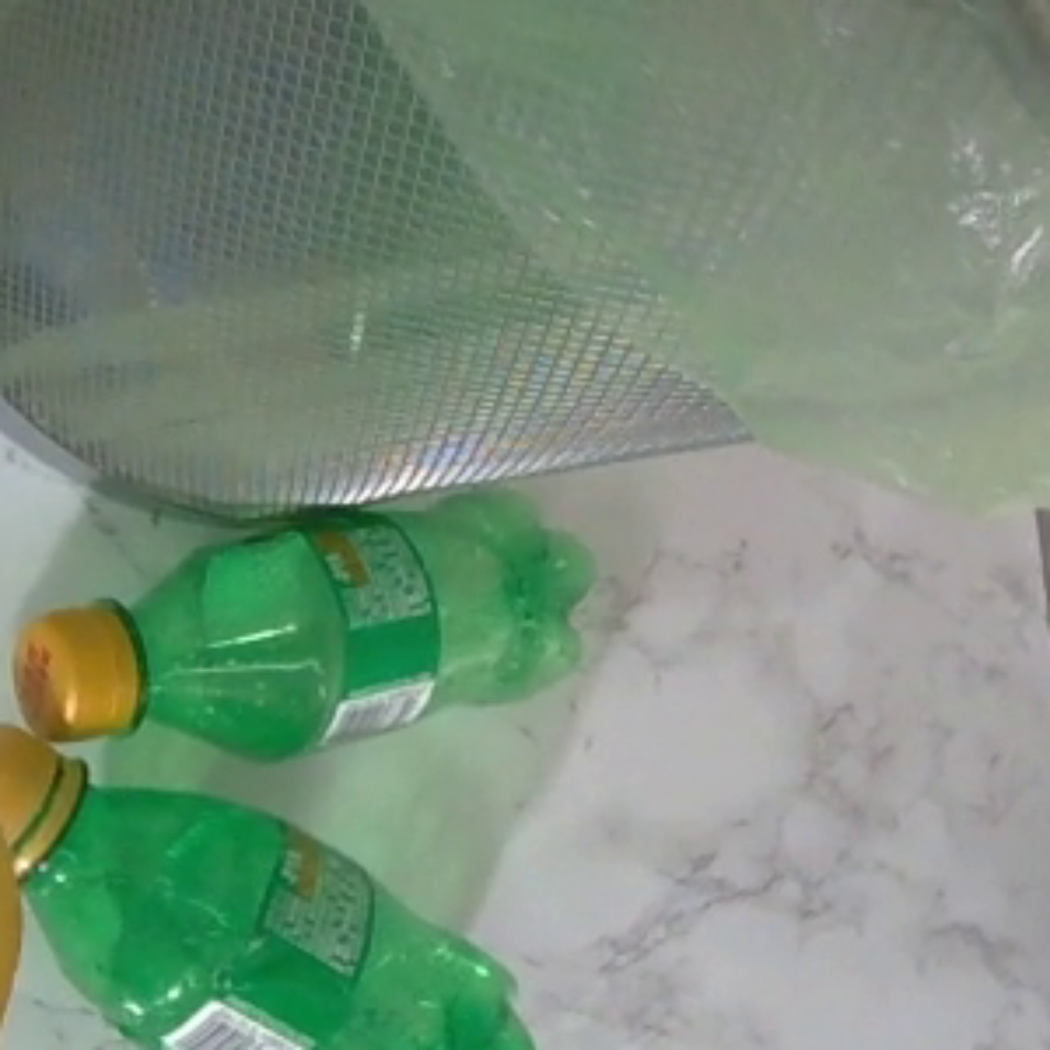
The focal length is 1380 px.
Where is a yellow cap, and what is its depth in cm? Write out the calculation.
Pixel: (75, 656)
Edges: (68, 610), (86, 738)
Apparent size = √((86 − 68)² + (738 − 610)²) = 129 px
True size ≈ 2.9 cm
Distance = focal length × true size ÷ apparent size = 1380 × 2.9 ÷ 129 = 31.0 cm
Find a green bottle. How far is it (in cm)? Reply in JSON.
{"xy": [239, 946], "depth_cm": 29.6}
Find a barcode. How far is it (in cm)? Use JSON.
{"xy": [222, 1041], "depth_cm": 29.8}
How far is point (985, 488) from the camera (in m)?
0.207
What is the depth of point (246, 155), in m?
0.225
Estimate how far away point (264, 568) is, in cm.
32.9
